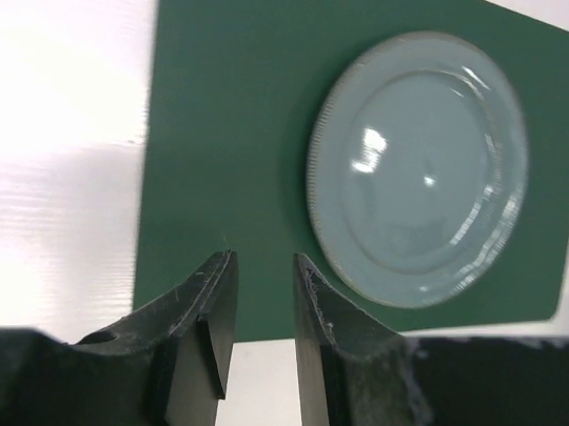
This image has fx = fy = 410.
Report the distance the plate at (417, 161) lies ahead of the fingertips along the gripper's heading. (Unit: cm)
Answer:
~16.1 cm
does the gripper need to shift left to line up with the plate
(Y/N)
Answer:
N
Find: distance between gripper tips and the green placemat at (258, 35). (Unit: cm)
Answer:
~18.5 cm
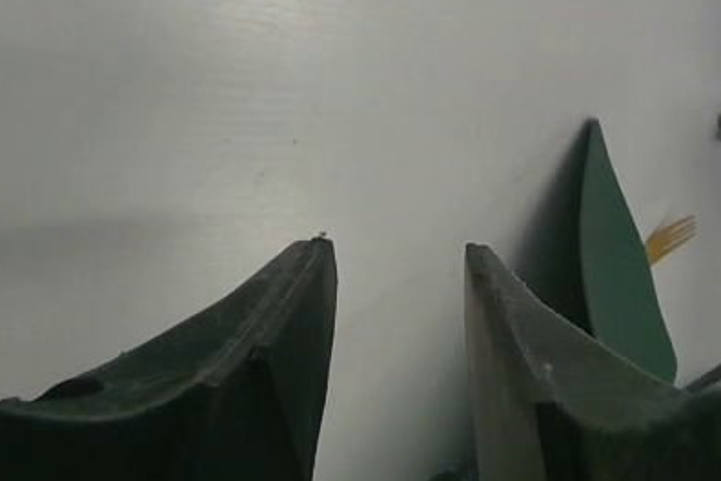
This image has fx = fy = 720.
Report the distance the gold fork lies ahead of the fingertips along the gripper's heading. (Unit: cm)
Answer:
~22.8 cm
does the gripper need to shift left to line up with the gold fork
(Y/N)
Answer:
N
